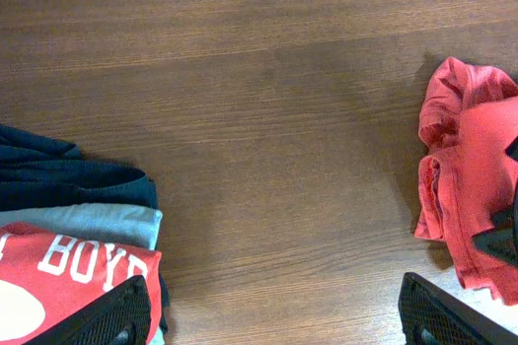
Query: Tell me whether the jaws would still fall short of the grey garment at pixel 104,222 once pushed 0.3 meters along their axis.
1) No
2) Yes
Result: 1
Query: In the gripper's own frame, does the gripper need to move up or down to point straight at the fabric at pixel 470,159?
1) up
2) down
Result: 2
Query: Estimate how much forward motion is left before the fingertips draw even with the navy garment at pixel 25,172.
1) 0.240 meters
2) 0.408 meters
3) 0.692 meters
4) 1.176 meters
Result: 1
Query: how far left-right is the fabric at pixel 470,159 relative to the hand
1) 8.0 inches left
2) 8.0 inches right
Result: 2
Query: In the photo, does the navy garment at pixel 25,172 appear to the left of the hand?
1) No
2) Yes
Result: 2
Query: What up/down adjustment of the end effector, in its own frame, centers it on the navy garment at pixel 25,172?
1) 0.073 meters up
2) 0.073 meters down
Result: 2
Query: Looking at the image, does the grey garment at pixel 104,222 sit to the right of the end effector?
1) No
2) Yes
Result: 1
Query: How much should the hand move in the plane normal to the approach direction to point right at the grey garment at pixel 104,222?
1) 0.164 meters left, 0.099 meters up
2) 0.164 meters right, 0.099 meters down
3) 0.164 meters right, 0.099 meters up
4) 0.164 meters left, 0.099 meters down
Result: 4
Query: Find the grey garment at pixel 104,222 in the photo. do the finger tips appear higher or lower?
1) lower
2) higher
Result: 1
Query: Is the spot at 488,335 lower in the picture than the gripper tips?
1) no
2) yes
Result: 2
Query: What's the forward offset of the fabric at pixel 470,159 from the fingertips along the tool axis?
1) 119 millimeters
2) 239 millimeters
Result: 2
